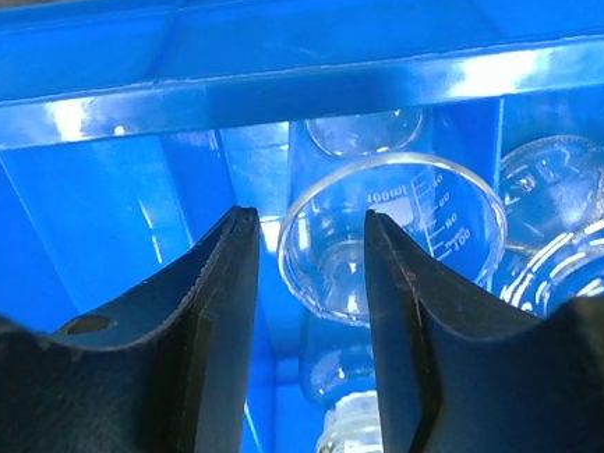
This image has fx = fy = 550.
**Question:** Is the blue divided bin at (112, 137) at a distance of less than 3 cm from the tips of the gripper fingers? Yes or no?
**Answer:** no

